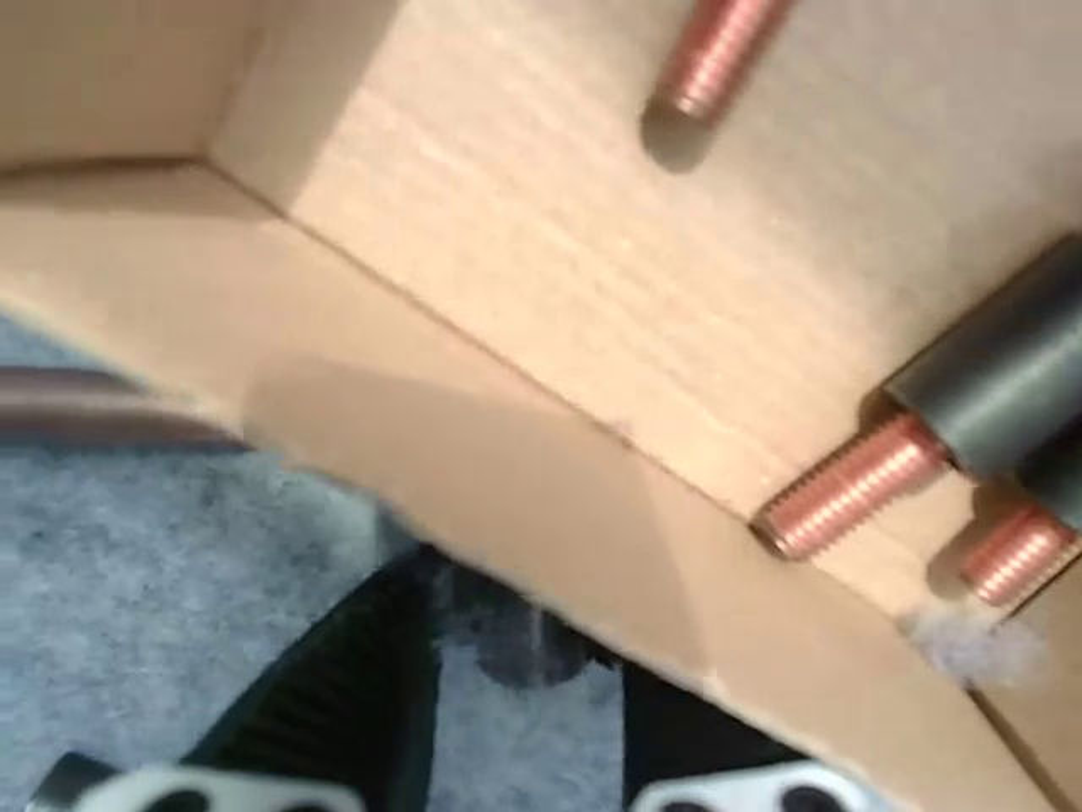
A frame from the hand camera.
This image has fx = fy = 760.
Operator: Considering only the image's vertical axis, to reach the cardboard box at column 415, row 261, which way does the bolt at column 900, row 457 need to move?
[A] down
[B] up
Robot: B
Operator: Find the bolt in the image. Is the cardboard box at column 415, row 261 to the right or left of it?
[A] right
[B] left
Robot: B
